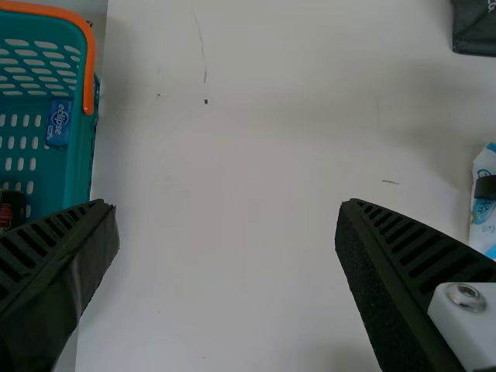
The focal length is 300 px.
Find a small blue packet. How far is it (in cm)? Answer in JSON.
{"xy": [58, 122], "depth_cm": 46.5}
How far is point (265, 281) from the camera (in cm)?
35.1
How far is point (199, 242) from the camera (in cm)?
35.0
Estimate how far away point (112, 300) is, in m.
0.329
